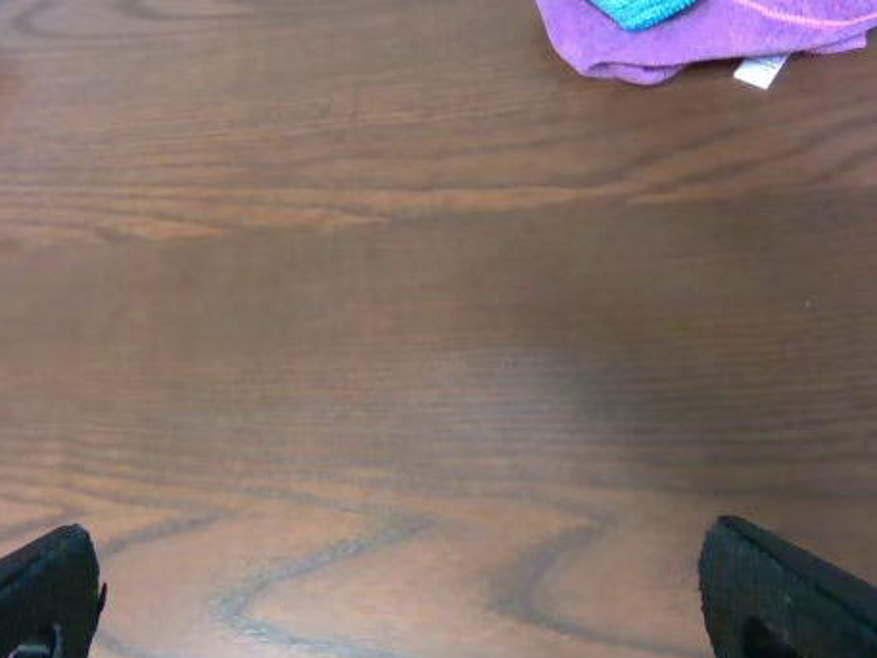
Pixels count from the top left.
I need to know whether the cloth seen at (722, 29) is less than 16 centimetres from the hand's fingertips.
Nope.

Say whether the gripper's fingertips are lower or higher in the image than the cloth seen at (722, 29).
Lower.

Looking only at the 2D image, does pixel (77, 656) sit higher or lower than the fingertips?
Lower.

